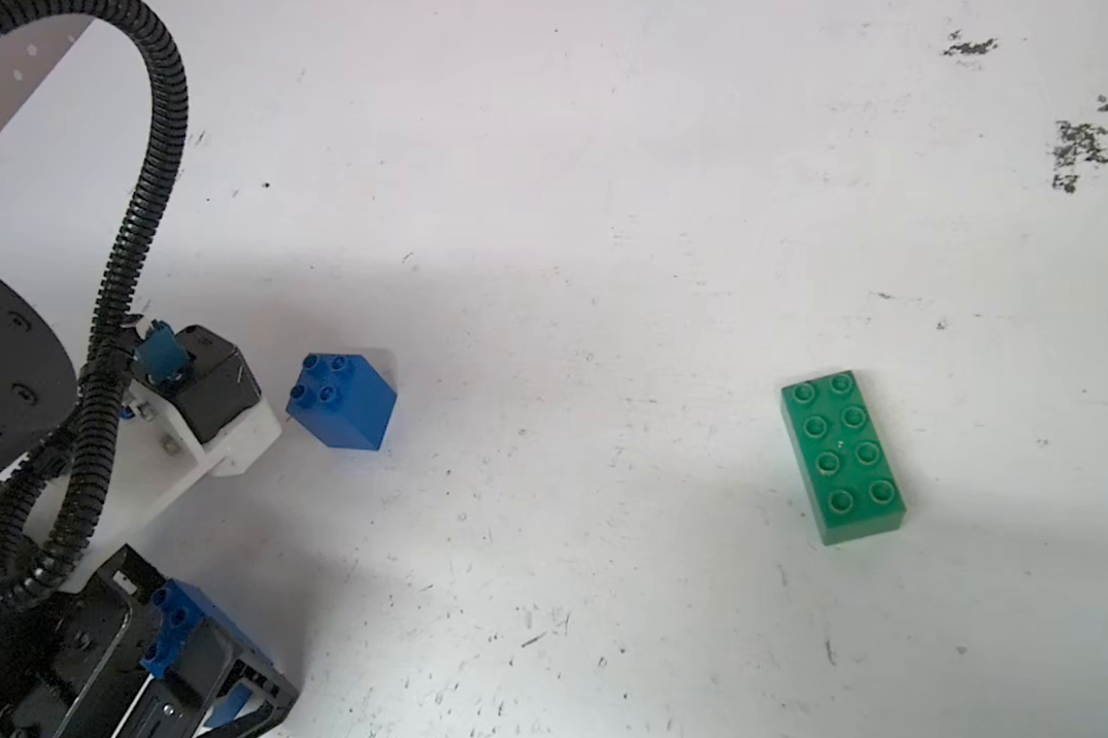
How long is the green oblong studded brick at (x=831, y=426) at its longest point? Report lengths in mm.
66 mm
